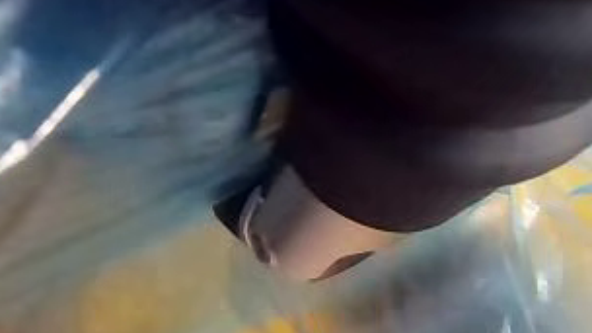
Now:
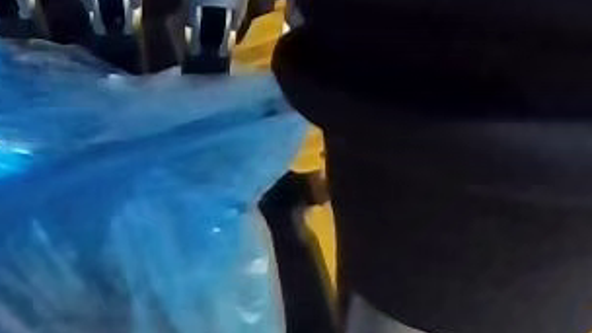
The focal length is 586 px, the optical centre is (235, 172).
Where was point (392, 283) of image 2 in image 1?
on the gripper
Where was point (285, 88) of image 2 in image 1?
on the gripper
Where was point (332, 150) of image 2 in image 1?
on the gripper
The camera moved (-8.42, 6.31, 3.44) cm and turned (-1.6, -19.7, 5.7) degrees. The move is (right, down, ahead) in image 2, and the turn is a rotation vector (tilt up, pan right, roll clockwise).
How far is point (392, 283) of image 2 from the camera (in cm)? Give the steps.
In image 1: it moves with the camera, so can't triangulate
Depth by eye ≈ 8.0 cm
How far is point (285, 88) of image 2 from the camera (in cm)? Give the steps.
In image 1: it moves with the camera, so can't triangulate
Depth by eye ≈ 7.1 cm
